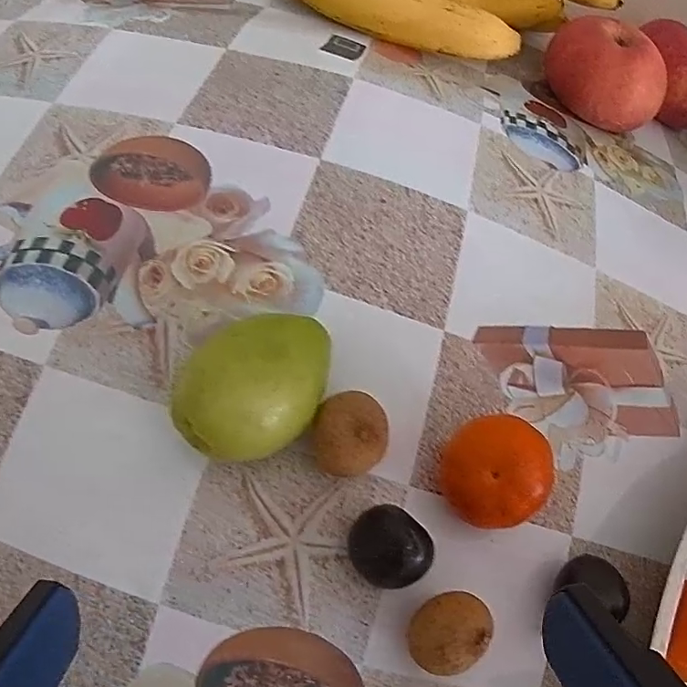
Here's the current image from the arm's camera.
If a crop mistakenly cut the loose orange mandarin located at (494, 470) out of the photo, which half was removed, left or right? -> right
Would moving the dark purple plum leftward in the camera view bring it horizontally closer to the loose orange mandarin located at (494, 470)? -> no
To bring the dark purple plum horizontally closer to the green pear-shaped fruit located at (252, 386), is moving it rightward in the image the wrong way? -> yes
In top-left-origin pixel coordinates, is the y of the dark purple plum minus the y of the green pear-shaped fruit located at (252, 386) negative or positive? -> positive
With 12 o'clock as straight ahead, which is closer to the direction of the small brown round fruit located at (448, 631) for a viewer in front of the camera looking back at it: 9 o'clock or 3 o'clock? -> 9 o'clock
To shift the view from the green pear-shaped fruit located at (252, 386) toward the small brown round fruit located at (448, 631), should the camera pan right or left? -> right
